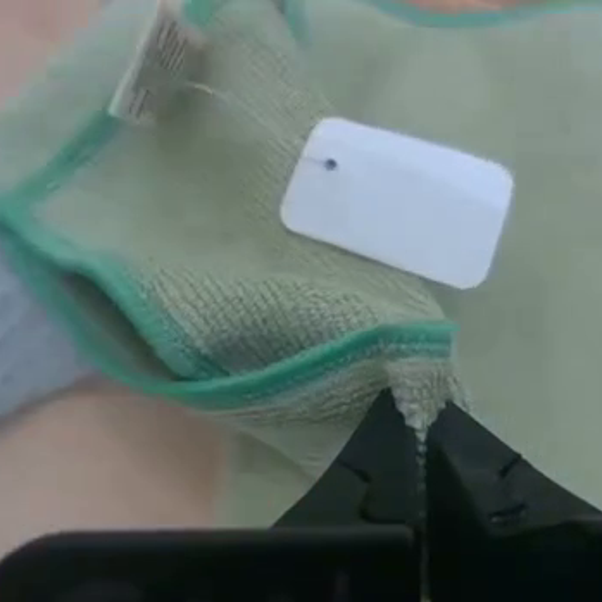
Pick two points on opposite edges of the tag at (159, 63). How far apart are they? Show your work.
Actual span: about 1.6 cm
Edge pixels: (136, 53), (188, 76)
Span in pixels = sqrt((188 - 136)^2 + (76 - 53)^2) = 57 px
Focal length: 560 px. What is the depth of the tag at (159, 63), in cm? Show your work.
Depth = focal length * actual span / span in pixels = 560 * 1.6 / 57 = 15.7 cm
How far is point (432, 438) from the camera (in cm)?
8.3
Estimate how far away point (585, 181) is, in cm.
19.0
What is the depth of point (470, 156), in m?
0.176
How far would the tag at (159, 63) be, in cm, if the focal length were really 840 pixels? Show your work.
Depth = focal length * actual span / span in pixels = 840 * 1.6 / 57 = 23.6 cm
